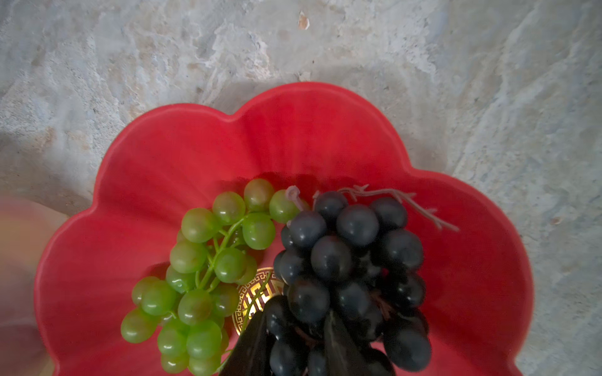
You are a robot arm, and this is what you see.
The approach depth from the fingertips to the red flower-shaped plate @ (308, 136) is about 0.05m.
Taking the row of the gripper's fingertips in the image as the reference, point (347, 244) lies above it.
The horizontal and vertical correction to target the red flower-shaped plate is 0.01m right and 0.06m up.
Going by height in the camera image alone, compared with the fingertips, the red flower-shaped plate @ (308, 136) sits higher.
